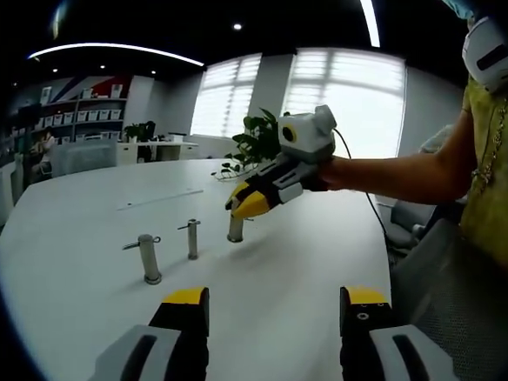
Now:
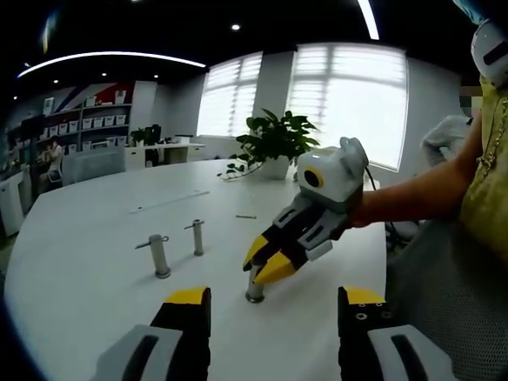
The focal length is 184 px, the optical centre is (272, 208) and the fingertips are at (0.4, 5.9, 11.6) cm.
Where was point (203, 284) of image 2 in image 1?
[200, 285]
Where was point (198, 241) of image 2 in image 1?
[193, 243]
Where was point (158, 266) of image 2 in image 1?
[148, 270]
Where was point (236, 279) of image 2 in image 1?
[233, 283]
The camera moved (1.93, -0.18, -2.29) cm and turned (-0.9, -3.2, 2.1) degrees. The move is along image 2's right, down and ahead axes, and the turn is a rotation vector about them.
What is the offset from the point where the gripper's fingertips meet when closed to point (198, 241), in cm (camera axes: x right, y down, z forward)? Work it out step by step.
Same point in image 1: (193, 243)
Lens distortion: small
Corrected for the turn = (193, 243) rotated by (0.9, 3.2, -2.1) degrees = (206, 242)
Shift in x = 206 − 198 = 8 px, too small to triangulate
Depth ≈ 28.6 cm
Right of the camera ≈ -12.2 cm
Down from the camera ≈ 5.5 cm
Offset = (right, down, depth) − fingertips = (-12.2, 5.5, 28.6) − (0.4, 5.9, 11.6) = (-12.6, -0.4, 17.0) cm
Would the fingertips close on that exact spot? no
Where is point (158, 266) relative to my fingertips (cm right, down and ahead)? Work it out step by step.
Same point in image 1: (148, 270)
Lens distortion: too large to triangulate
Depth ≈ 21.8 cm
Right of the camera ≈ -16.3 cm
Down from the camera ≈ 8.3 cm
Offset = (right, down, depth) − fingertips = (-16.3, 8.3, 21.8) − (0.4, 5.9, 11.6) = (-16.7, 2.4, 10.2) cm
Would the fingertips close on that exact spot? no
